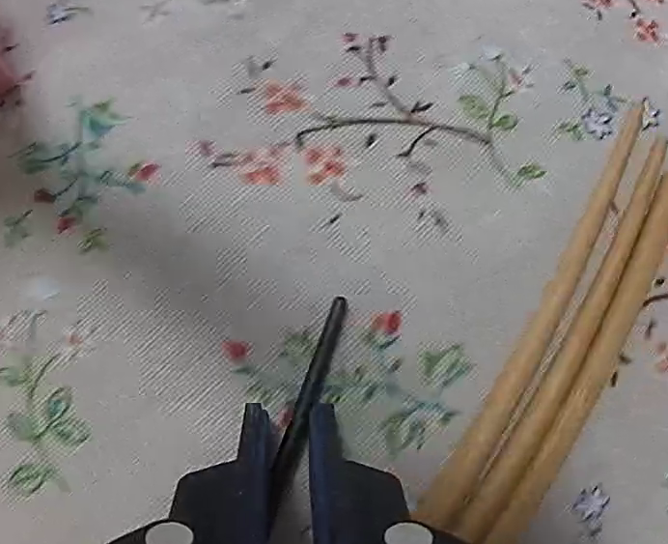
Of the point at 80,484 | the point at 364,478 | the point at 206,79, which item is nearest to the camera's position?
the point at 364,478

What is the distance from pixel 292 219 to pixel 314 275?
0.046 ft

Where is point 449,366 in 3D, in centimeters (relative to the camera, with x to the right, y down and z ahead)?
(2.6, 2.1, 13.3)

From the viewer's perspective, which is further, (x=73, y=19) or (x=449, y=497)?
(x=73, y=19)

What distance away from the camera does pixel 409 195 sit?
0.14 meters

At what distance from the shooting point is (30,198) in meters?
0.14

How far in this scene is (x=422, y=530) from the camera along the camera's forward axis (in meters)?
0.08

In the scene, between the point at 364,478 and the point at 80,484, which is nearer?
the point at 364,478

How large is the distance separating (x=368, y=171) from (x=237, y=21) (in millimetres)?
55

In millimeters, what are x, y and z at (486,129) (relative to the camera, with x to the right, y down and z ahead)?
(39, -36, 146)

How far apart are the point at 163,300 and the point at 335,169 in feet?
0.17

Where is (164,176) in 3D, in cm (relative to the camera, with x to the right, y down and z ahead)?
(-4.1, -2.3, 13.8)

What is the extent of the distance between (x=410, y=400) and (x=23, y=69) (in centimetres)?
13.6

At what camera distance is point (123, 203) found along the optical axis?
137 mm

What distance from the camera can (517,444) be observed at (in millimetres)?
126

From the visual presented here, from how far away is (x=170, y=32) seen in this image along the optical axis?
14.7 cm

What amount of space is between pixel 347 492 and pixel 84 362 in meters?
0.07

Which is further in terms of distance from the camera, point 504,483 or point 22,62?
point 22,62

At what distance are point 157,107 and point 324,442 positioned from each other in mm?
91

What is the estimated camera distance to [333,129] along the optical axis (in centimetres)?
14.4

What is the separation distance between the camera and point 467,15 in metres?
0.15

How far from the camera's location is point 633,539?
12.6 cm

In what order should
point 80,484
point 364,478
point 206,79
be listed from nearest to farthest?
point 364,478 < point 80,484 < point 206,79
